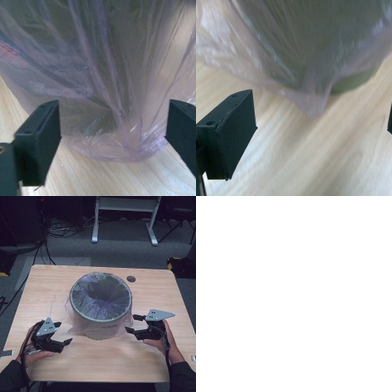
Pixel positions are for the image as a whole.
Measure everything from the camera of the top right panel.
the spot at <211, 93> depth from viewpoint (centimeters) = 21.2
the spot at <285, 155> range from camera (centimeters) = 15.9
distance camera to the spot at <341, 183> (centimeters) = 14.1
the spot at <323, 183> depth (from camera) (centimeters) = 14.2
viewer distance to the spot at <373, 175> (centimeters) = 14.2
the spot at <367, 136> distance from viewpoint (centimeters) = 16.2
